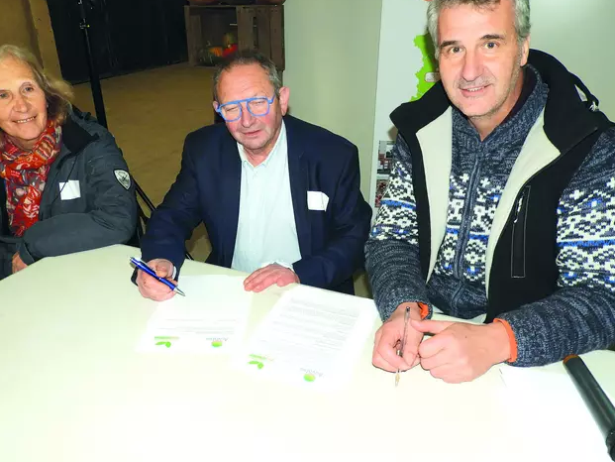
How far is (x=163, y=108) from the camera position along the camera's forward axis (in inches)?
276

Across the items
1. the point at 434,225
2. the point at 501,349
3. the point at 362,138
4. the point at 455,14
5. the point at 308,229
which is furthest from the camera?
the point at 362,138

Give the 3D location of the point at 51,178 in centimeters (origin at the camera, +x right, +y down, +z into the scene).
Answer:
(-101, -20, 176)

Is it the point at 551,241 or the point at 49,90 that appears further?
the point at 49,90

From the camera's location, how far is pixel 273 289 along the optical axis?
133 cm

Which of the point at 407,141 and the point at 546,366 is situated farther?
the point at 407,141

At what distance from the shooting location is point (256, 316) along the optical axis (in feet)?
3.97

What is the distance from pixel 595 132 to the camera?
114 centimetres

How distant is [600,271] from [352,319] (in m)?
0.60

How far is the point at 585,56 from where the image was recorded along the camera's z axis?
2562 millimetres

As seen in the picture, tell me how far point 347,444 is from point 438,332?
1.13 feet

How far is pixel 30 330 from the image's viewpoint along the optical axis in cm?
118

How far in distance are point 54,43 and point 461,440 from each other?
29.9 feet

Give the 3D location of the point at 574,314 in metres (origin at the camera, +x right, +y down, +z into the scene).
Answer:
(0.59, 0.18, 1.04)

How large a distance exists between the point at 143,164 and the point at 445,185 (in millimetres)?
4099

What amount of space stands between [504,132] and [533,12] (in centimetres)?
168

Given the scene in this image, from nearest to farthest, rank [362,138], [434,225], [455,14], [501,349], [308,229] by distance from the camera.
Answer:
[501,349] < [455,14] < [434,225] < [308,229] < [362,138]

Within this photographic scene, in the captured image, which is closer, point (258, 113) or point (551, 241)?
point (551, 241)

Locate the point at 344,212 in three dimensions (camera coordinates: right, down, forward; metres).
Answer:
(0.14, -0.07, 1.79)

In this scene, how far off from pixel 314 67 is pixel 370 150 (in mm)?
662

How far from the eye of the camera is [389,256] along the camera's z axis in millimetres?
1391

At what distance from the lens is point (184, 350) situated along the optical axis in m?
1.09

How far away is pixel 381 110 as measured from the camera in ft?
8.74
